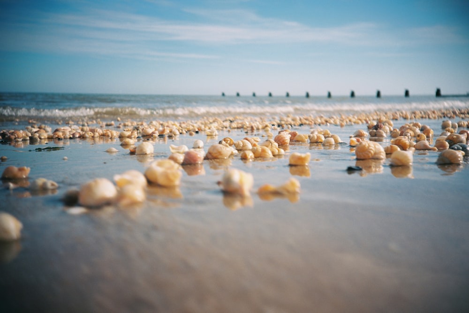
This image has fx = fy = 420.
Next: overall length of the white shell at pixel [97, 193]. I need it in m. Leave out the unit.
0.033

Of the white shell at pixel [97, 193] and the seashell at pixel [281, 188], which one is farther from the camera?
seashell

